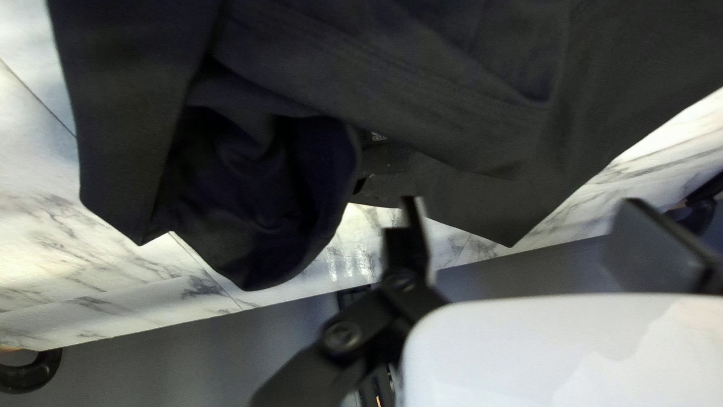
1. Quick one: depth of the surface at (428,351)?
7.1 cm
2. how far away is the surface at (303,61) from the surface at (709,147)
47.4 cm
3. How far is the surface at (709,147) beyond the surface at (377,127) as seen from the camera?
25.1 cm
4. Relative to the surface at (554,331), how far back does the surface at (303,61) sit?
7.3 cm
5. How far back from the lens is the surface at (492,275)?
59.3 cm
